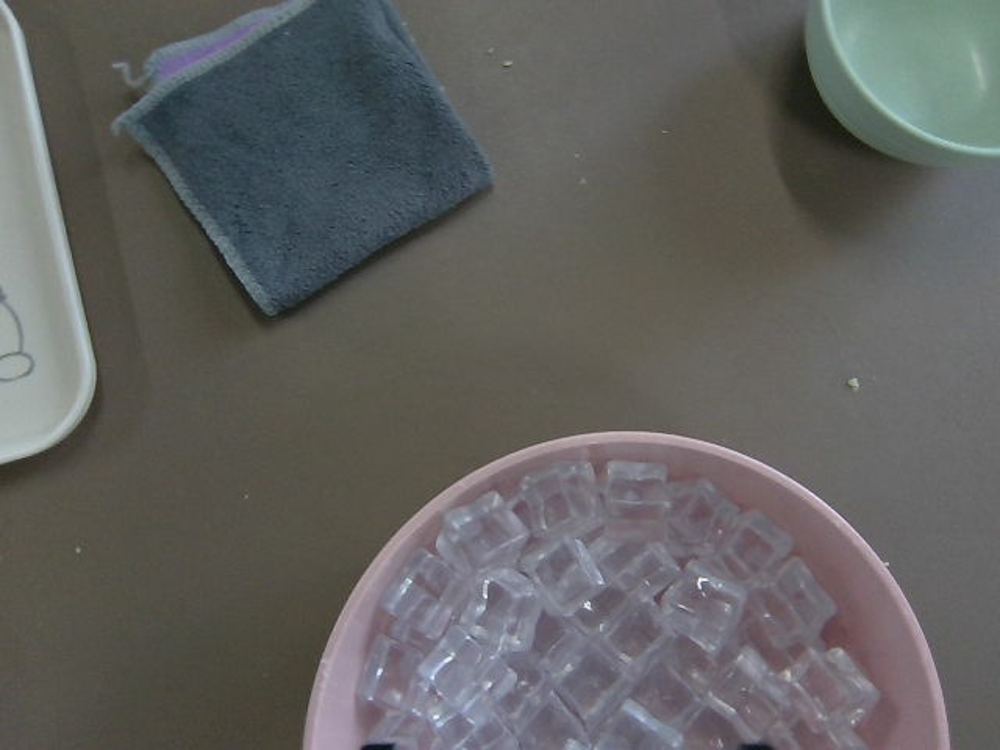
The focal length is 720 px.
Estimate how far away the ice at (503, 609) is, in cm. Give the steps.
Real size ≈ 2.8 cm
Opposite edges: (489, 644), (519, 574)
Size in pixels = √((519 - 489)² + (644 - 574)²) = 76 px
Distance = focal length · real size / size in pixels = 720 · 2.8 / 76 = 26.5 cm
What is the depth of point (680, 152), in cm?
34.4
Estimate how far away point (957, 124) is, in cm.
33.9
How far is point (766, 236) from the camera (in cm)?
34.2
